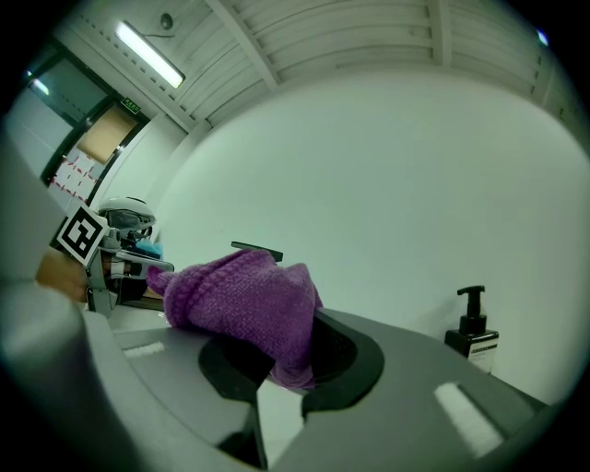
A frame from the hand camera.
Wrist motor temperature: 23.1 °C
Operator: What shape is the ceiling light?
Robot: A long, narrow bar
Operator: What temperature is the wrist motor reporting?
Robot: The wrist motor is reporting 23.1 °C.
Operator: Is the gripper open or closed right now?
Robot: The gripper looks partly open, with a gap between its jaws.
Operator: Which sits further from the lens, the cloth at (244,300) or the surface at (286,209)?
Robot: The surface at (286,209) is more distant.
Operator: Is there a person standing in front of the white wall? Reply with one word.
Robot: No
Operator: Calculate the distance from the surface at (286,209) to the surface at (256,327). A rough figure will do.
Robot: Roughly 32 centimetres.
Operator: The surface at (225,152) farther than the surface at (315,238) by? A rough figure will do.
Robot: About 47 centimetres further away.
